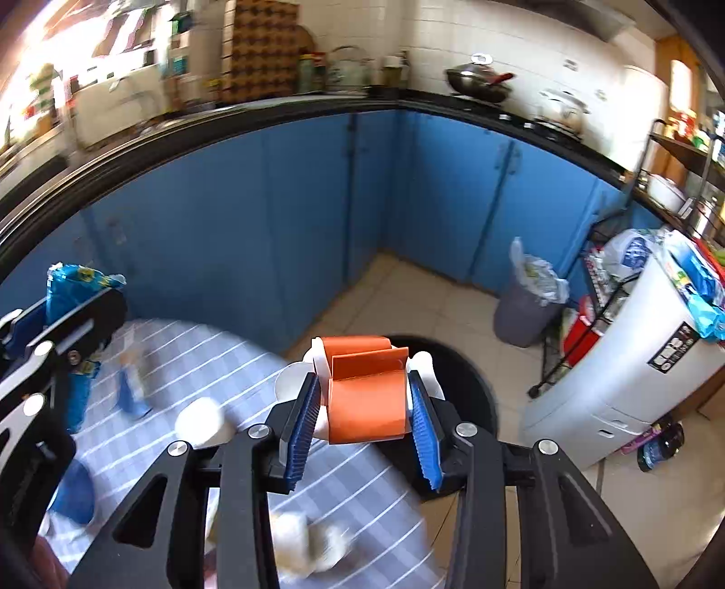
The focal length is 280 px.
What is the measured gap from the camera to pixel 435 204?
1105 mm

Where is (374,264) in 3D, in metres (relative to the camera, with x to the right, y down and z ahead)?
(0.060, -0.212, 1.369)

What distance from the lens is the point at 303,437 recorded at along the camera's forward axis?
0.279ft

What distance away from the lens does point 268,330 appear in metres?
0.786

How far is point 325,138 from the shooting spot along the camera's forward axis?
0.637 metres

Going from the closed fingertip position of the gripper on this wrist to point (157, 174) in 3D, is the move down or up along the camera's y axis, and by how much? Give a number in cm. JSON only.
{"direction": "up", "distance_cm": 24.1}

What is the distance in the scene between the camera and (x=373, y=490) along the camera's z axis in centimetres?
18.0

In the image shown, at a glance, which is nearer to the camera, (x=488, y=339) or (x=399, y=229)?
(x=488, y=339)

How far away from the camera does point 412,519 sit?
0.536 feet

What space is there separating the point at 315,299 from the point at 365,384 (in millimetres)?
901

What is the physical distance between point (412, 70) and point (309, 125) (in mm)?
1140

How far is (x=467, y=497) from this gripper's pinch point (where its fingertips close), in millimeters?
82

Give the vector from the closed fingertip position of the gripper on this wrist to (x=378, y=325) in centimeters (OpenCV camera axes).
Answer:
(6.1, 3.2, 97.3)

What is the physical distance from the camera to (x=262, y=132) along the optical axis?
1.495 ft

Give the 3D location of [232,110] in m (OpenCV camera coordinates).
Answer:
(-0.268, -0.408, 0.422)

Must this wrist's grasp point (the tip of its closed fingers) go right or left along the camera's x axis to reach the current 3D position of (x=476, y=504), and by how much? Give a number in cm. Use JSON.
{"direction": "right", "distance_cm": 2.5}

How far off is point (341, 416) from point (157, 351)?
0.261m

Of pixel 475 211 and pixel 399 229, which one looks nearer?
pixel 475 211

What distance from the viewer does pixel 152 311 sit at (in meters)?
0.397

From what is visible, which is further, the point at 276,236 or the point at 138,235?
the point at 276,236

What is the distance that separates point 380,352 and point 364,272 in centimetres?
122.8

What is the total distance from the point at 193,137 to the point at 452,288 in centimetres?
121.1

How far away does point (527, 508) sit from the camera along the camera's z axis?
0.052 metres

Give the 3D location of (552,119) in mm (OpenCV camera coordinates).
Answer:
(810, -803, 774)

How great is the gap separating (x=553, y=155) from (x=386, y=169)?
0.677 metres

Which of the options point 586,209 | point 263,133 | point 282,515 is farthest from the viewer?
point 586,209

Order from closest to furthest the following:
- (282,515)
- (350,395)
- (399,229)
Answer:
(350,395), (282,515), (399,229)
